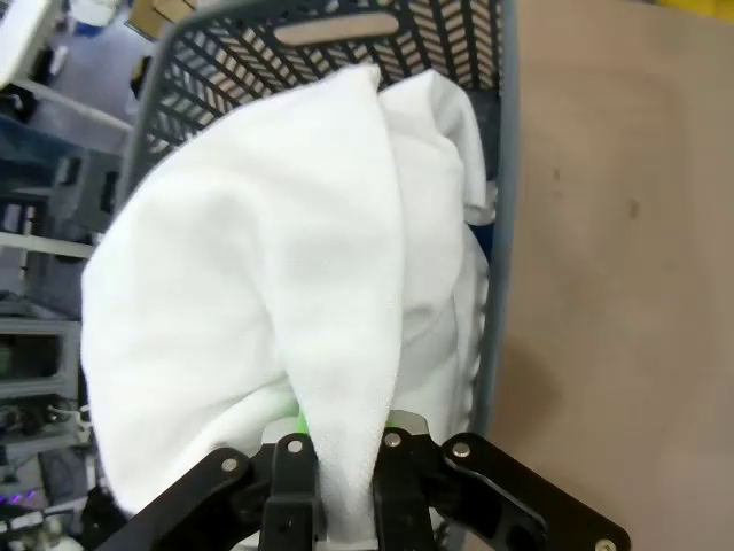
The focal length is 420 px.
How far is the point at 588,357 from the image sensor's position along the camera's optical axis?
9.54 inches

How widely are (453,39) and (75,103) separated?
152.3cm

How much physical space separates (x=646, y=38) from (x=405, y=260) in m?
0.302

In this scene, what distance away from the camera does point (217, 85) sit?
0.904 feet

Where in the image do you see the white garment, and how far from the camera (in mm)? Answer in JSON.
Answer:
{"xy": [276, 276], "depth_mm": 118}

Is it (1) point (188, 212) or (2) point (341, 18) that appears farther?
(2) point (341, 18)

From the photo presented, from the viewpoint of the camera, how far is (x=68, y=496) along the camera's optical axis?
1713 millimetres

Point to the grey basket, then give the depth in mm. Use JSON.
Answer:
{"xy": [505, 172], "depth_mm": 148}

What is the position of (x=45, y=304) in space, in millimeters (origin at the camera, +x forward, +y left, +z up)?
(1946, 1889, -105)

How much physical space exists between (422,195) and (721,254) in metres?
0.242

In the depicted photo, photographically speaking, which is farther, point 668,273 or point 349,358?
point 668,273

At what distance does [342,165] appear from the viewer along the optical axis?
0.397 ft

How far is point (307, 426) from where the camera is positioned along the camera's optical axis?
113mm

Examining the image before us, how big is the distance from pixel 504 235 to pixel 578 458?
0.186m

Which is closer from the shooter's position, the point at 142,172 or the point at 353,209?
the point at 353,209

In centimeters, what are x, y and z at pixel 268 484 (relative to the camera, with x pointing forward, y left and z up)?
(9.3, 2.4, -4.9)

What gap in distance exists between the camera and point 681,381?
0.713 feet

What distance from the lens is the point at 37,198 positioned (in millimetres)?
1622

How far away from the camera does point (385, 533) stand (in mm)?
75
